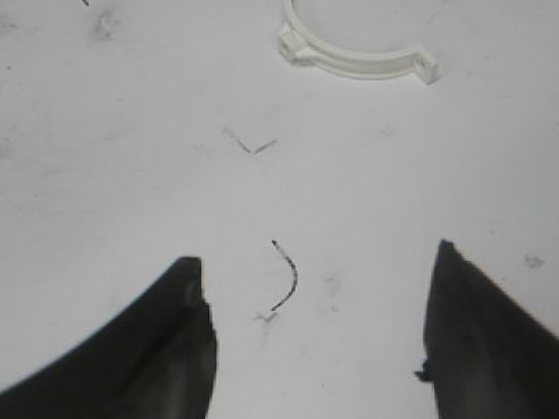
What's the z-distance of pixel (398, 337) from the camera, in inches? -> 14.4 inches
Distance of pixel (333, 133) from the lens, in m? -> 0.431 metres
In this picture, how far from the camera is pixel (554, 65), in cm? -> 45.8 centimetres
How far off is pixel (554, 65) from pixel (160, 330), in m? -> 0.434 metres
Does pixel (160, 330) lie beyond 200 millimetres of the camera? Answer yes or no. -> No
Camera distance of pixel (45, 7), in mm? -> 486 millimetres
